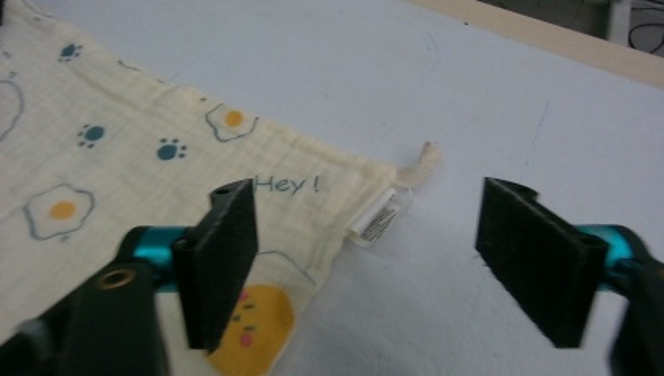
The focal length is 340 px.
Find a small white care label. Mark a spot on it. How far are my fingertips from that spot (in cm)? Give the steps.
Where the fingertips would meet: at (358, 207), depth ≈ 11.2 cm
Small white care label: at (375, 221), depth ≈ 15.7 cm
Forward = object depth − fingertip depth = 15.7 − 11.2 = 4.5 cm
Right of the fingertips ≈ 1.1 cm
Down from the fingertips ≈ 0.9 cm
Total distance = √(forward² + right² + down²) = √(4.5² + 1.1² + 0.9²) = 4.7 cm
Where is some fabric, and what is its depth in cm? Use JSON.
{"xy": [122, 144], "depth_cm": 17.9}
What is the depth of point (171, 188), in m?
0.164
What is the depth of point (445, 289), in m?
0.140
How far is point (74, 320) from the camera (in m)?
0.051
